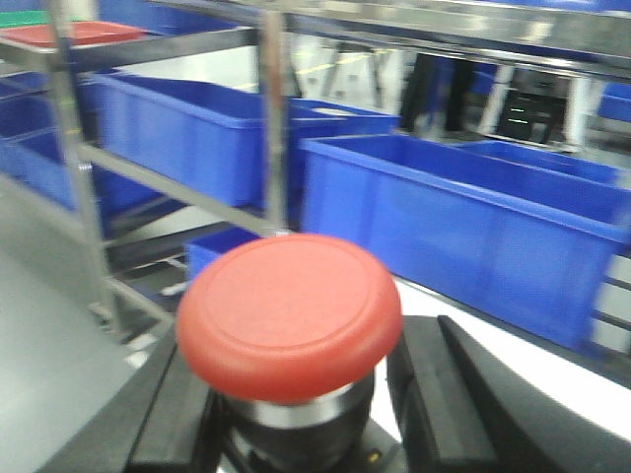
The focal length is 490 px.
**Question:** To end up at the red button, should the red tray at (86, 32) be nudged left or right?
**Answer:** right

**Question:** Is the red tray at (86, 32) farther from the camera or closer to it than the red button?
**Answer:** farther

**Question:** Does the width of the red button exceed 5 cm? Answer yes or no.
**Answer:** no

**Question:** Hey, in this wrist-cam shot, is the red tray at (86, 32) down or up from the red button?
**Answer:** up

